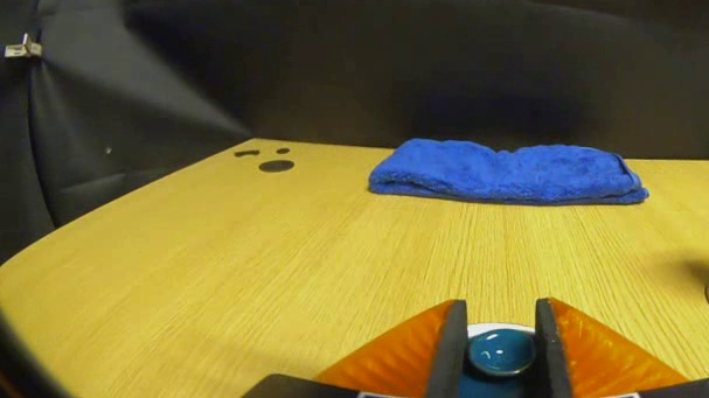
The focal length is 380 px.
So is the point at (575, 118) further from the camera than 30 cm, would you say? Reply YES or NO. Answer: YES.
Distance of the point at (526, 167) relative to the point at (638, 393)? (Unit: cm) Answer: I get 48.1 cm.
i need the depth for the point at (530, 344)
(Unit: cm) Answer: Its depth is about 11.8 cm.
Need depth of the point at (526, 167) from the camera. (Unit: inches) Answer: The depth is 19.3 in.
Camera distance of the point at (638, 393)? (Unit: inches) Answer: It's roughly 2.3 in from the lens.
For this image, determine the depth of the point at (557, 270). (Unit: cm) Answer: I'd say 27.7 cm.
